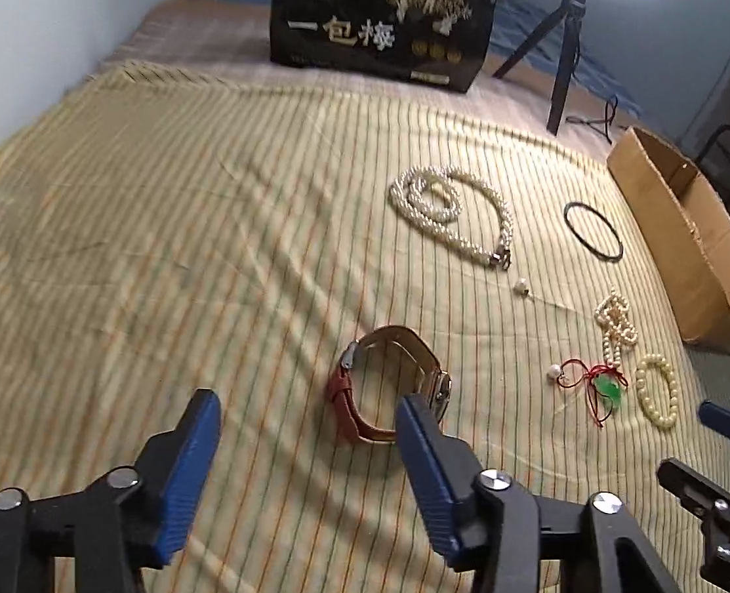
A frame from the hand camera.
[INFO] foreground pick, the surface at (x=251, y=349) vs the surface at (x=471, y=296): The surface at (x=251, y=349)
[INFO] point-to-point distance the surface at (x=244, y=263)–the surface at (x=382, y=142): 6.5 inches
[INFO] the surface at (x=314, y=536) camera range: 6.2 inches
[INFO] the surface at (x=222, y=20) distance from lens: 16.6 inches
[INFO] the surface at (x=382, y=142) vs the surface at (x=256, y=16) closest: The surface at (x=382, y=142)
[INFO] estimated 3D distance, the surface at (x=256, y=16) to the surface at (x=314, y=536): 22.9 inches
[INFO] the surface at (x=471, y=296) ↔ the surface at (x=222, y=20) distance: 18.7 inches
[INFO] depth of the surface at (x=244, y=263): 8.7 inches
